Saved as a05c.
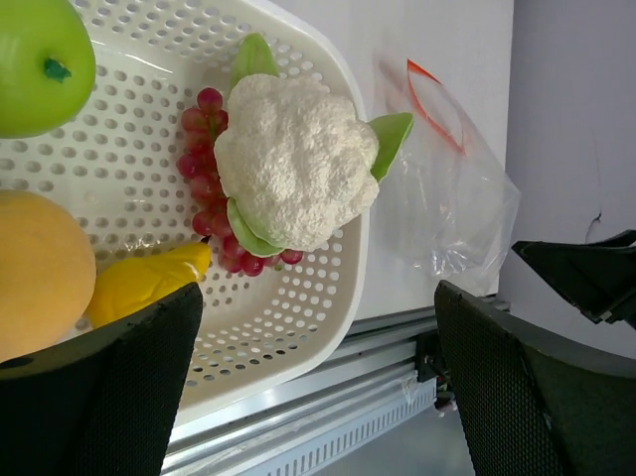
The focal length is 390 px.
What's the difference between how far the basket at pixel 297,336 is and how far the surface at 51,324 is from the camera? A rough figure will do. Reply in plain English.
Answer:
Depth-wise, the basket at pixel 297,336 exceeds the surface at 51,324 by 12 cm.
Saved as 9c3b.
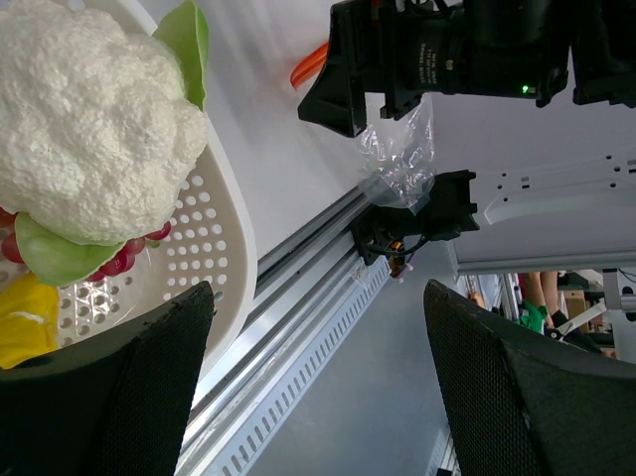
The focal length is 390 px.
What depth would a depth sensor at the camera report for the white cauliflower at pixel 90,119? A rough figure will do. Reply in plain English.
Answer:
The white cauliflower at pixel 90,119 appears at a camera distance of 16 cm.
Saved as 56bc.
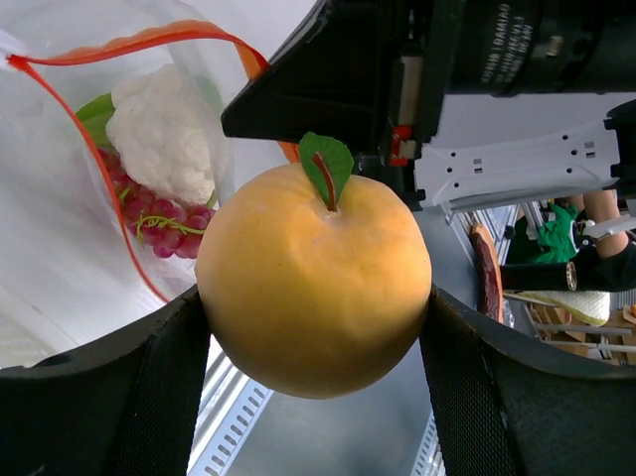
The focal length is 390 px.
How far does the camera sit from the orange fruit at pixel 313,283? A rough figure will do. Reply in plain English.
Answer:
The orange fruit at pixel 313,283 sits 10 cm from the camera.
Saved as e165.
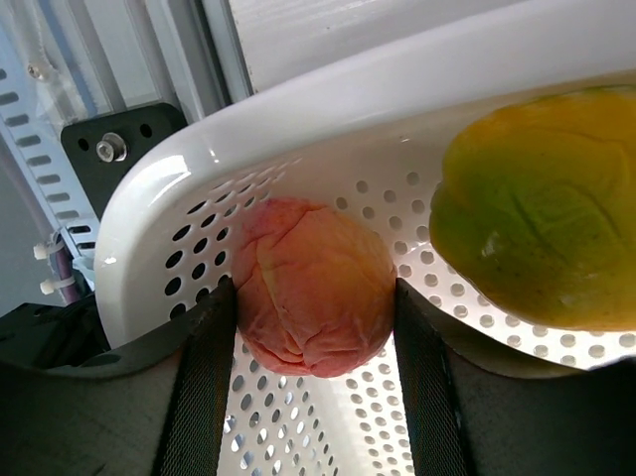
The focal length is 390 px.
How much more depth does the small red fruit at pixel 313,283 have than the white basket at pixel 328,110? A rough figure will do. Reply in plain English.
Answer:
From the viewpoint, the small red fruit at pixel 313,283 is farther than the white basket at pixel 328,110 by approximately 5 cm.
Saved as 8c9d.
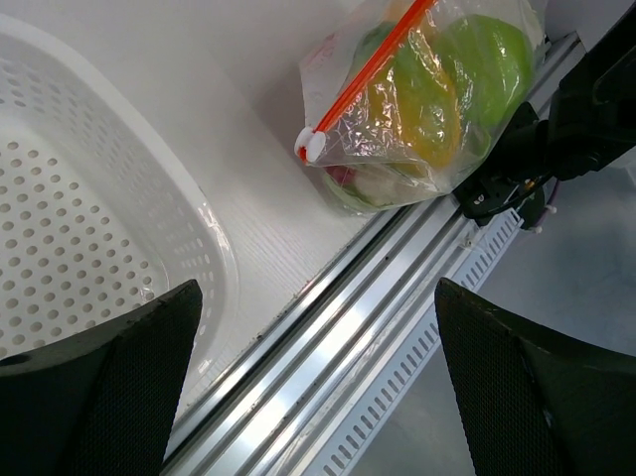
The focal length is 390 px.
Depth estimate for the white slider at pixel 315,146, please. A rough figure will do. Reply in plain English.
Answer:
The photo places the white slider at pixel 315,146 at a depth of 20 cm.
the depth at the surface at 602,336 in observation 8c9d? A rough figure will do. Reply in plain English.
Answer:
Along the camera's viewing axis, the surface at 602,336 in observation 8c9d is 57 cm out.
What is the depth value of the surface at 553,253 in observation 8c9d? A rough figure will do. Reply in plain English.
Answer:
The surface at 553,253 in observation 8c9d has a depth from the camera of 53 cm.
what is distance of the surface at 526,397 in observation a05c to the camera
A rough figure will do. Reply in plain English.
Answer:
Relative to the camera, the surface at 526,397 in observation a05c sits at a depth of 8 cm.
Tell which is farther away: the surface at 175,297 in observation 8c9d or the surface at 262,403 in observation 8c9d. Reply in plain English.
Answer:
Of the surface at 175,297 in observation 8c9d and the surface at 262,403 in observation 8c9d, the camera is farther from the surface at 262,403 in observation 8c9d.
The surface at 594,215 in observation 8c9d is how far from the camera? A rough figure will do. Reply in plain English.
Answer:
As far as I can tell, the surface at 594,215 in observation 8c9d is 59 cm from the camera.
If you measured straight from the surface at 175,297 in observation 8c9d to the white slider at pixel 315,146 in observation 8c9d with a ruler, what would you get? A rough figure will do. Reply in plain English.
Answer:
Taking depth into account, the surface at 175,297 in observation 8c9d and the white slider at pixel 315,146 in observation 8c9d are 11 cm apart.
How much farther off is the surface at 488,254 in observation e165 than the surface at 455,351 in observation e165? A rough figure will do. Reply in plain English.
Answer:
Subtracting the depth of the surface at 455,351 in observation e165 from that of the surface at 488,254 in observation e165 gives 3 cm.
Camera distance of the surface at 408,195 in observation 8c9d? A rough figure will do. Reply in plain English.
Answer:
Measured from the camera, the surface at 408,195 in observation 8c9d is 30 cm away.
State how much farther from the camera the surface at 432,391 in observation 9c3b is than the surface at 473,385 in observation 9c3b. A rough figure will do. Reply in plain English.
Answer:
Along the optical axis, the surface at 432,391 in observation 9c3b lies beyond the surface at 473,385 in observation 9c3b by 61 cm.
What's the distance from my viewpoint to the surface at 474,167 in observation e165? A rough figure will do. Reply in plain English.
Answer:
In camera coordinates, the surface at 474,167 in observation e165 has a depth of 11 cm.
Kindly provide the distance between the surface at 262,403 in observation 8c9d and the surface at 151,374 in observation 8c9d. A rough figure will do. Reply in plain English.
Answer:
The vector from the surface at 262,403 in observation 8c9d to the surface at 151,374 in observation 8c9d has a length of 25 cm.
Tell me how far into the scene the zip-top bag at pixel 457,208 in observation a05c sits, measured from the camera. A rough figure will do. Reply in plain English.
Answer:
The estimated depth of the zip-top bag at pixel 457,208 in observation a05c from the camera is 62 cm.
